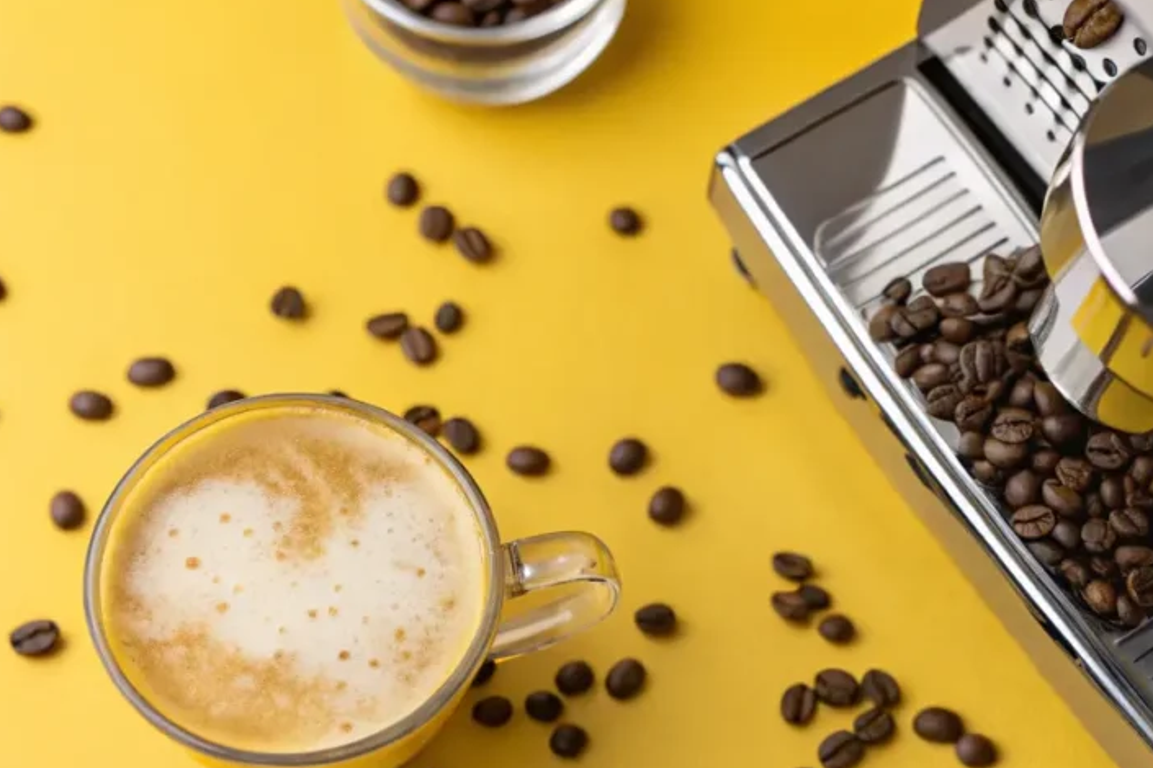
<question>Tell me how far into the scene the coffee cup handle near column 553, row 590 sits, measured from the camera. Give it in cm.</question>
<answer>57.6 cm</answer>
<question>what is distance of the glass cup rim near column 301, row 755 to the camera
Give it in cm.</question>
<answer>53.7 cm</answer>
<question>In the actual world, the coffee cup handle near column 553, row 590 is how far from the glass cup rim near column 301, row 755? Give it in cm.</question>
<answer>7.2 cm</answer>
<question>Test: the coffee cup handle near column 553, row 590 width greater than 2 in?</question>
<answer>no</answer>
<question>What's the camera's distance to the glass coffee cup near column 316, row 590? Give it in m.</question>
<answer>0.548 m</answer>
